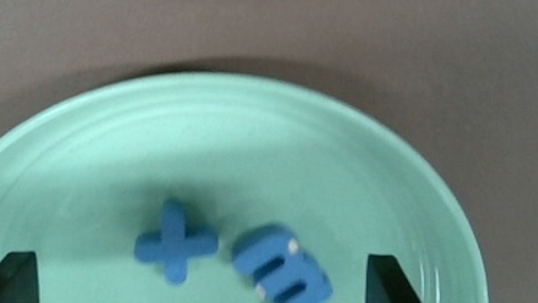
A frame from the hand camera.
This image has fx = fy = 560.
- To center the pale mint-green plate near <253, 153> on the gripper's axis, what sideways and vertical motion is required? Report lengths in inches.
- 0.6 in right, 1.2 in up
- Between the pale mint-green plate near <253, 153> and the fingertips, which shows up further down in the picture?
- the fingertips
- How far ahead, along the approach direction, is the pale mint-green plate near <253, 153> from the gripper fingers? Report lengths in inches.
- 1.4 in
